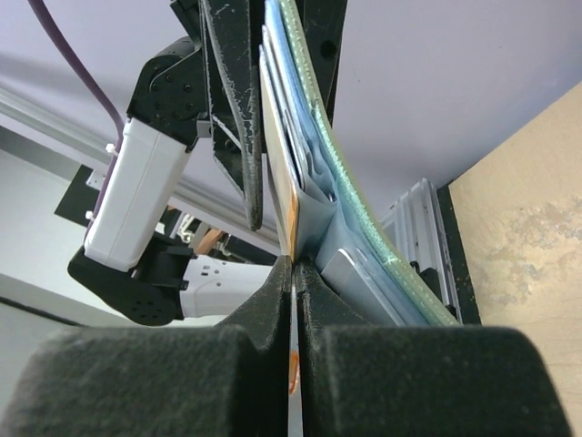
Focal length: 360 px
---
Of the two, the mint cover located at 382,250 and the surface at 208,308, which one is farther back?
the surface at 208,308

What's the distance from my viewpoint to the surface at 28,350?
241.1 centimetres

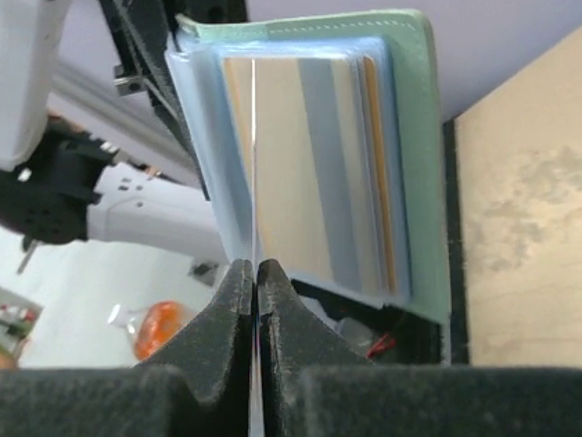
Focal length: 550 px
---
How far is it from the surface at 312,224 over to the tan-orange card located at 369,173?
3.6 centimetres

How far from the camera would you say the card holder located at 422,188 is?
17.4 centimetres

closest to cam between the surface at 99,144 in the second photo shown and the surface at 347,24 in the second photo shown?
the surface at 347,24 in the second photo shown

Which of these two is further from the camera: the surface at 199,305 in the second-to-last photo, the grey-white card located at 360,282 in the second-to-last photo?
the surface at 199,305 in the second-to-last photo

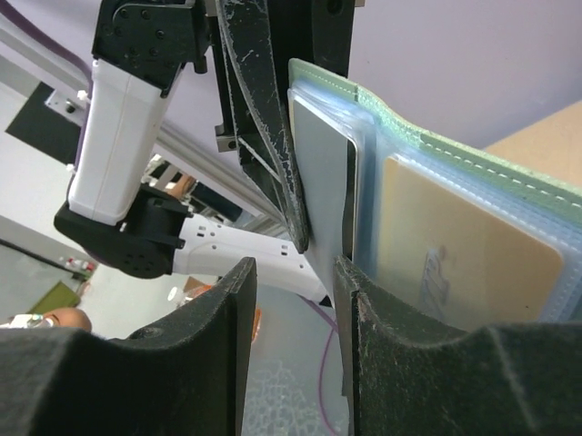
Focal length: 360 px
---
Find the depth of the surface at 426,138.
9.8 centimetres

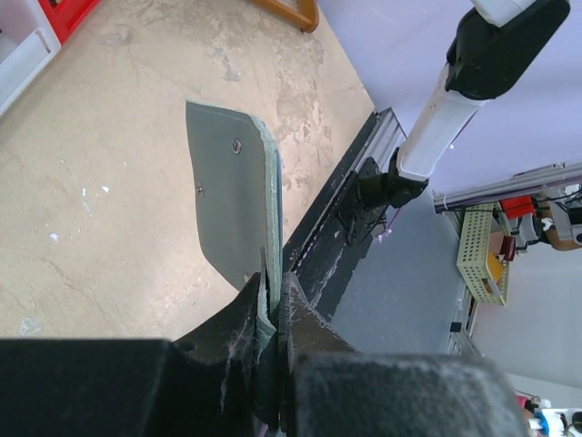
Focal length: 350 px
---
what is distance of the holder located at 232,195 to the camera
16.3 centimetres

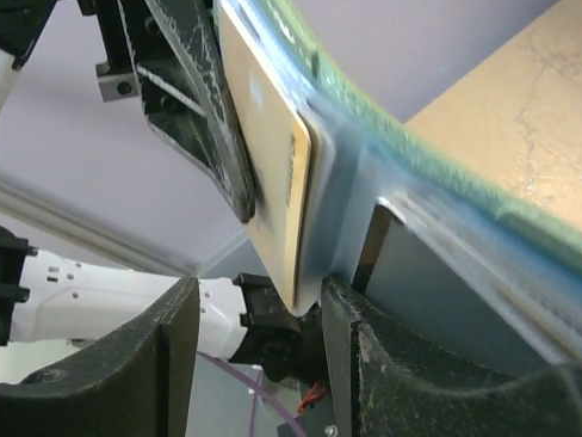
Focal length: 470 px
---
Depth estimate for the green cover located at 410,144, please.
8.7 centimetres

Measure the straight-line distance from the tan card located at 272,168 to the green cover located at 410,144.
4.5 centimetres

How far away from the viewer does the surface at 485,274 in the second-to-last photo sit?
97.2 centimetres

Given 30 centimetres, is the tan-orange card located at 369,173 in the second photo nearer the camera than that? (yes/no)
yes

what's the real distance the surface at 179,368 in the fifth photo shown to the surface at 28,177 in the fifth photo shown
64.8 centimetres

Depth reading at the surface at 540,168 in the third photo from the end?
48.5 centimetres

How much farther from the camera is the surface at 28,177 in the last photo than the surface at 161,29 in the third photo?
41.4 centimetres

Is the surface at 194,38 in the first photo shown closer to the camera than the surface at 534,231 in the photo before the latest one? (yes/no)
yes

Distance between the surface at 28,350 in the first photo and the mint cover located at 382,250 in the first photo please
308.7 centimetres

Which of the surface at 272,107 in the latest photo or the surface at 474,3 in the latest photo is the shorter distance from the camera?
the surface at 272,107 in the latest photo

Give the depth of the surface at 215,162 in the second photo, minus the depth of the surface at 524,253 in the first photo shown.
-21.2 centimetres

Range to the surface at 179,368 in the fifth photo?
10.7 centimetres

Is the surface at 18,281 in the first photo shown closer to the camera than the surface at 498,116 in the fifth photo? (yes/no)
no

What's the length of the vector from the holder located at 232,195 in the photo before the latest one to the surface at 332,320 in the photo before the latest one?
48.4 centimetres

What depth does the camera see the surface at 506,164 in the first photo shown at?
51.0 centimetres

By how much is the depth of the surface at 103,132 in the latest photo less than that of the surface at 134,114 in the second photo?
19.8 centimetres

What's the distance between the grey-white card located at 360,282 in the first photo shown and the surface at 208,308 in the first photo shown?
34.5 centimetres

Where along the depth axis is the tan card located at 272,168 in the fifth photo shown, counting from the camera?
12.3 centimetres

